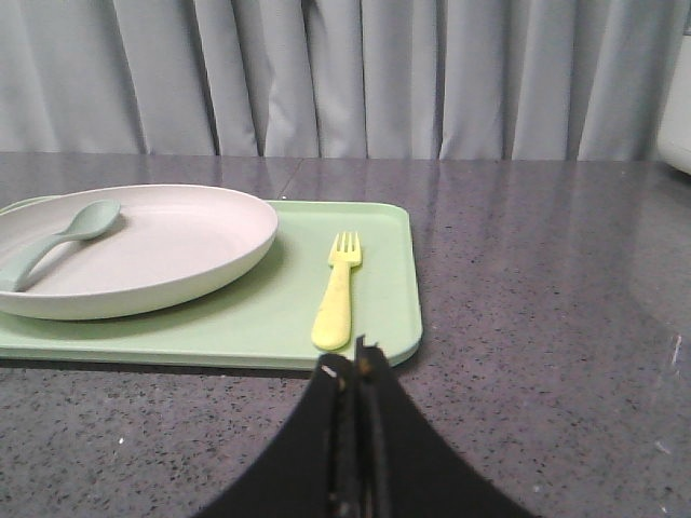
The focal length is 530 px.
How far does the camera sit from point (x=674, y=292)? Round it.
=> Looks like 14 in.
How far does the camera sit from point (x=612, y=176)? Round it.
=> Looks like 26 in.
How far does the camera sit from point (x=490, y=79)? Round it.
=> Looks like 28 in.
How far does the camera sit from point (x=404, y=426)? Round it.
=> Looks like 3 in.
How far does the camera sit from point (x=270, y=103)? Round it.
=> Looks like 30 in.
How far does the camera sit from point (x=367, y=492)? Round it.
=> Looks like 3 in.
